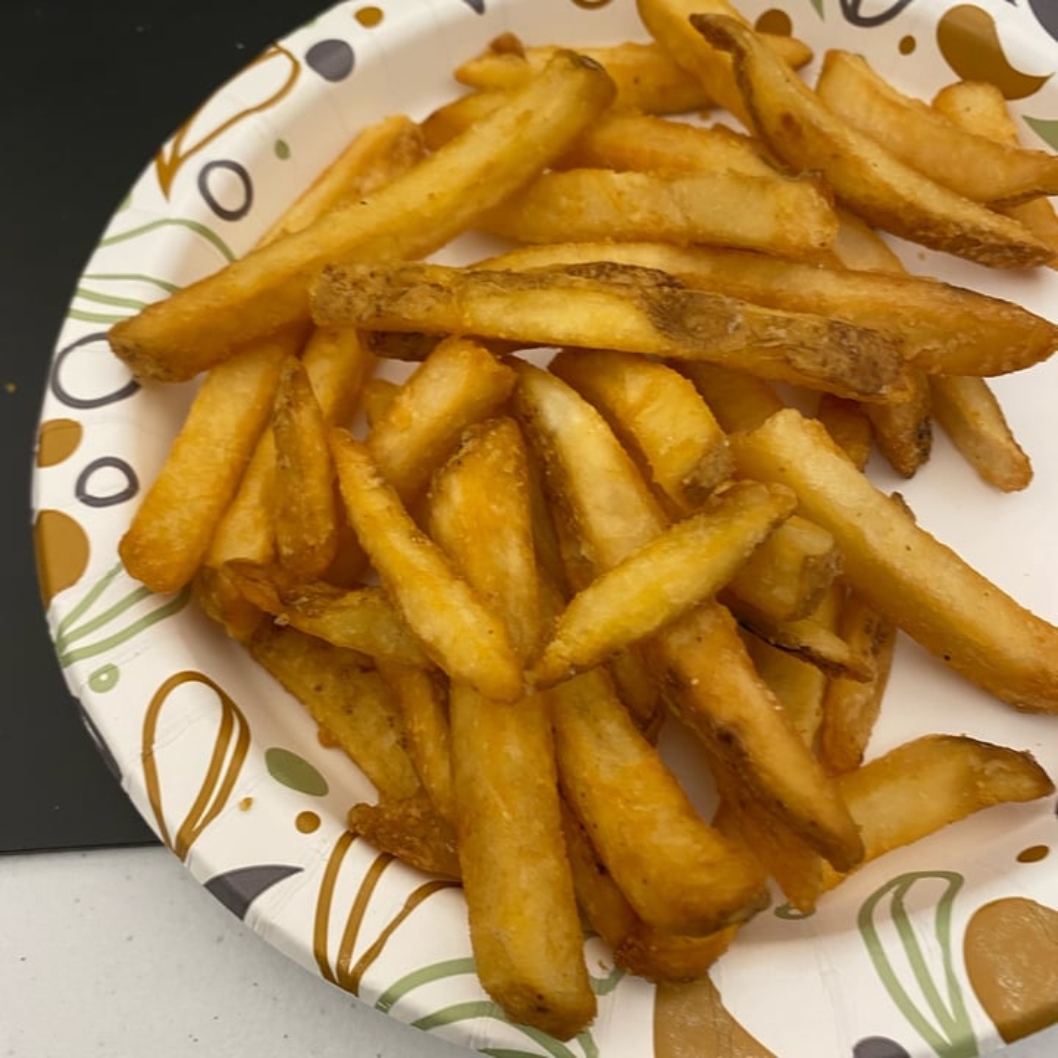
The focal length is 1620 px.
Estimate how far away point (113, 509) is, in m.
0.33
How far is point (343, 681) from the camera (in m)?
0.32
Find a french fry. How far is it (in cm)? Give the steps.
Location: (507, 753)
Opposite edges: (476, 426), (538, 1026)
Apparent span = sqrt((538 - 476)^2 + (1026 - 426)^2) = 603 px
Real span ≈ 10.3 cm
Distance from the camera = focal length * real span / apparent span = 1620 * 10.3 / 603 = 27.7 cm
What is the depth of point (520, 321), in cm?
29.5
